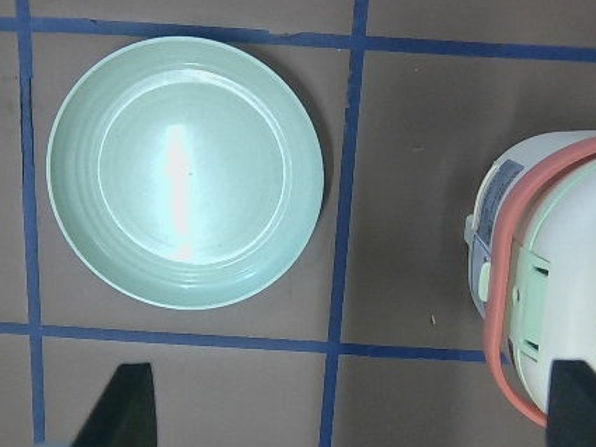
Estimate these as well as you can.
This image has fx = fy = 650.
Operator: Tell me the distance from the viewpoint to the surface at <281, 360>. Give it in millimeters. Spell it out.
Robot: five hundred eighteen millimetres
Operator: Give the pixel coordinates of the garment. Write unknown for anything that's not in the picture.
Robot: unknown
